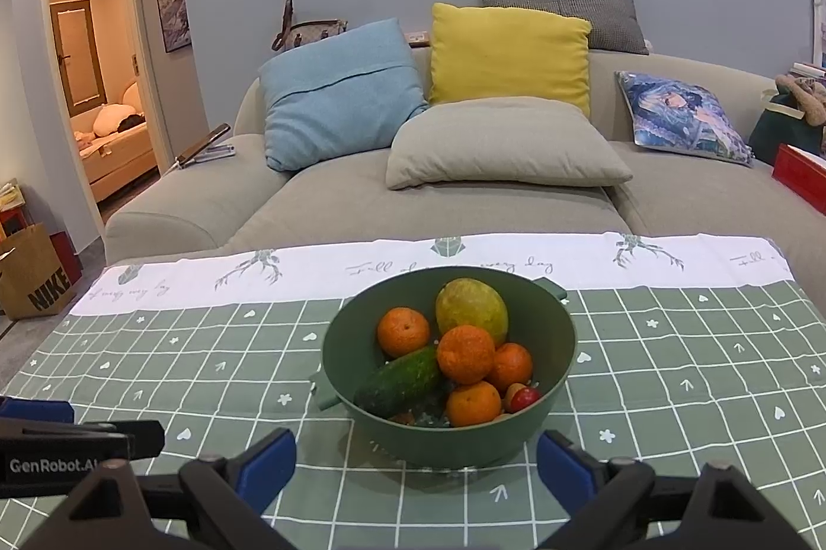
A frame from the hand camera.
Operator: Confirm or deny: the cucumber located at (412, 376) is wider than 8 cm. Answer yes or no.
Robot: No
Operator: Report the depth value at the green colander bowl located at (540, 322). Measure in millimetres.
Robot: 374
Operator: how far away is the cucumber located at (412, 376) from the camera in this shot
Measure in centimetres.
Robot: 32
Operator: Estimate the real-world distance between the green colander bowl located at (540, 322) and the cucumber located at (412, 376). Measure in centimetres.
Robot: 13
